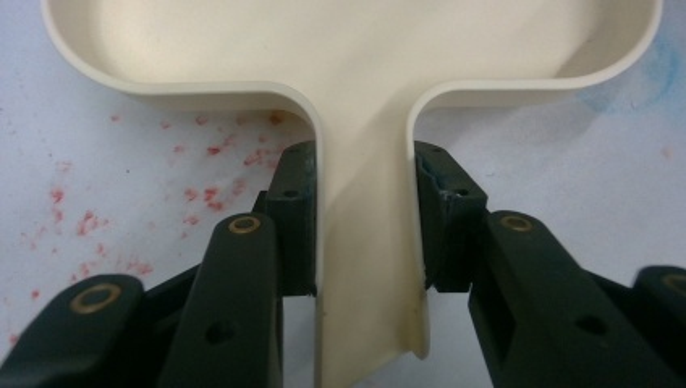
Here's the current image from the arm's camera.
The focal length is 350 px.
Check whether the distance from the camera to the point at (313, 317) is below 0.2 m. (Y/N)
Y.
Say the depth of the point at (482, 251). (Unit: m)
It's about 0.073 m away.
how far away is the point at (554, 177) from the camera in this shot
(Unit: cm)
Roughly 12.9 cm from the viewpoint.
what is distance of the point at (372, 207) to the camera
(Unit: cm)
Maybe 10.4 cm.
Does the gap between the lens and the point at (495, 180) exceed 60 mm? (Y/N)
Y.
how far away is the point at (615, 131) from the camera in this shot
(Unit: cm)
Estimated at 13.0 cm.
